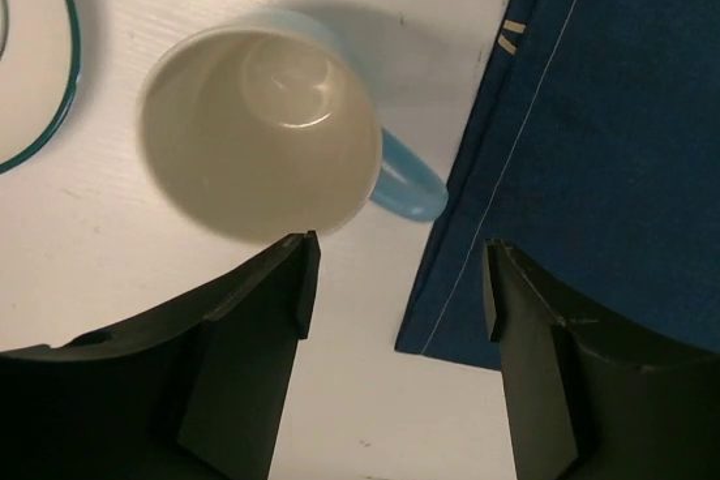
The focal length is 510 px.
How far am I from the plate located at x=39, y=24, measured at the fingertips? No need to be exact. Tell me briefly. -> The plate lies roughly 9 inches from the fingertips.
How far must I push the gripper forward so the fingertips line up with the mug? No need to be exact. Use a full sentence. -> Looking down the gripper's axis, the fingertips are behind the mug by 4 inches.
How far should I advance the hand so its fingertips are level with the navy cloth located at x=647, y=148? No need to be exact. Use a full sentence. -> The forward offset of the navy cloth from the gripper's fingertips along the gripper's pointing direction is 5 inches.
Is the mug left or right of the gripper, and by how much? No need to be exact. Use a full sentence. -> Relative to the jaws, the side-to-side position of the mug is 3 inches left.
Should the hand be moved left or right to match up with the navy cloth? Use a full sentence. -> From the hand's current position, the navy cloth is to the right.
